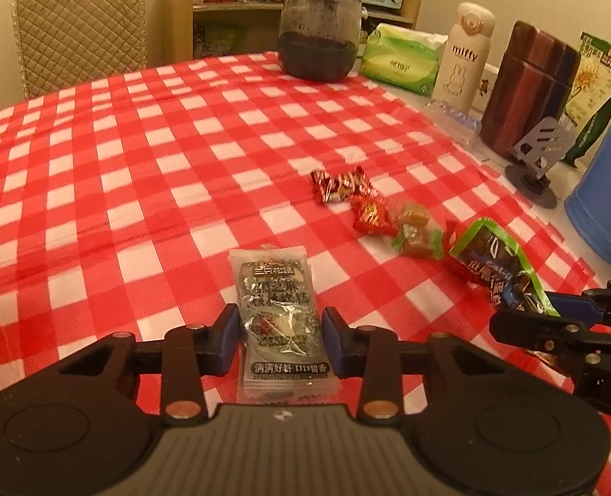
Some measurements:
Looking at pixel (199, 252) and pixel (314, 139), the camera sits closer to pixel (199, 252).
The segment joining pixel (375, 178) and pixel (314, 139) has a length of 3.3 in.
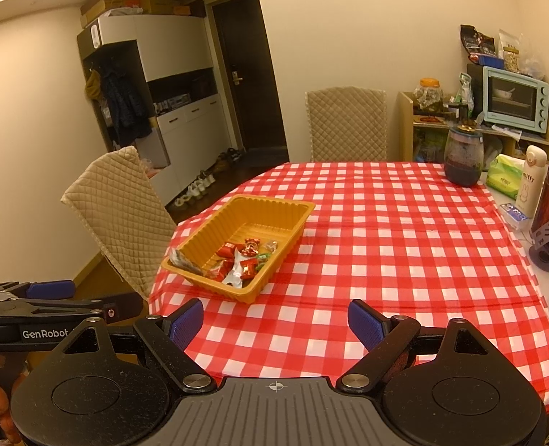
Looking at pixel (88, 45) and pixel (385, 166), the camera sits closer to pixel (385, 166).
The segment joining pixel (130, 104) and pixel (125, 83) has a length of 8.7 in.
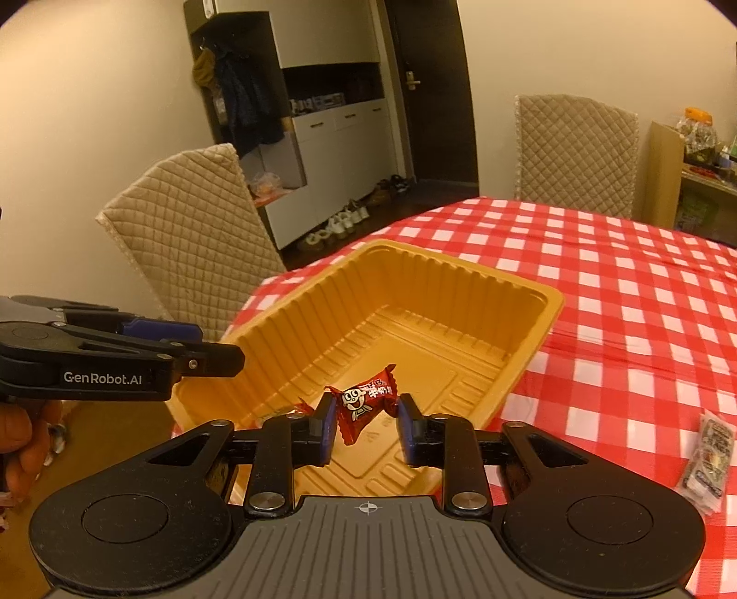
Looking at pixel (459, 46) and pixel (247, 449), the camera sits closer to pixel (247, 449).
The segment joining pixel (493, 94) and pixel (459, 46) has a length of 70.1 in.
